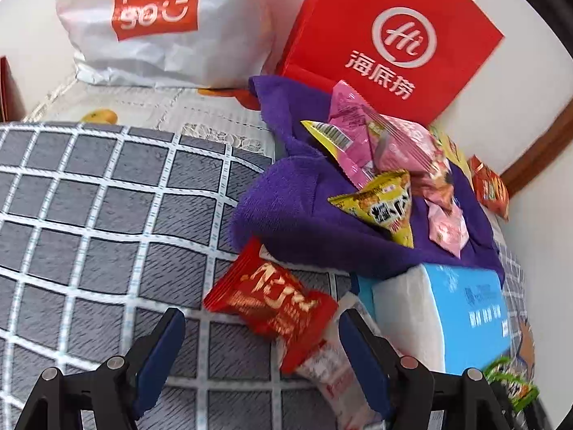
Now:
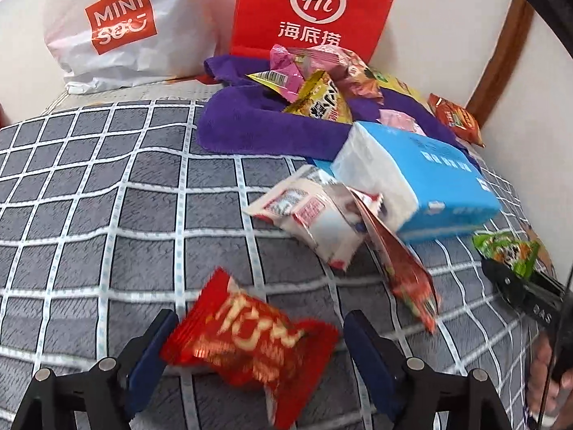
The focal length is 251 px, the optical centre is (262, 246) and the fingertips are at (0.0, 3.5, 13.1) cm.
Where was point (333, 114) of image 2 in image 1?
[395, 224]
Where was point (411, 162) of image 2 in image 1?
[457, 329]
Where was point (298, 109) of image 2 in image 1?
[357, 201]
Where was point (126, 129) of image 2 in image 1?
[136, 180]
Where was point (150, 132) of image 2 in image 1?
[167, 200]
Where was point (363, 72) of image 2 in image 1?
[444, 175]
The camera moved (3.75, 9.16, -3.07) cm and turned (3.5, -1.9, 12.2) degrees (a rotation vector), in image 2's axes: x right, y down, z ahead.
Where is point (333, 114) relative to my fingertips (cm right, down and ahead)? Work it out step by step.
Same point in image 1: (395, 224)
Lens distortion: too large to triangulate
Depth by eye ≈ 19.9 cm
Right of the camera ≈ 6.5 cm
Down from the camera ≈ -12.0 cm
Offset = (right, down, depth) − fingertips = (6.5, -12.0, 19.9) − (0.0, 3.5, 13.1) = (6.5, -15.5, 6.8) cm
If I closed now, would that point be between the fingertips? no
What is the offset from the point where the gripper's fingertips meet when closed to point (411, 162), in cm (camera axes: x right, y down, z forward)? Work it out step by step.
Same point in image 1: (457, 329)
Lens distortion: too large to triangulate
Depth by eye ≈ 13.8 cm
Right of the camera ≈ 9.9 cm
Down from the camera ≈ -5.5 cm
Offset = (right, down, depth) − fingertips = (9.9, -5.5, 13.8) − (0.0, 3.5, 13.1) = (9.9, -9.0, 0.7) cm
If I closed now, would that point be between the fingertips? no
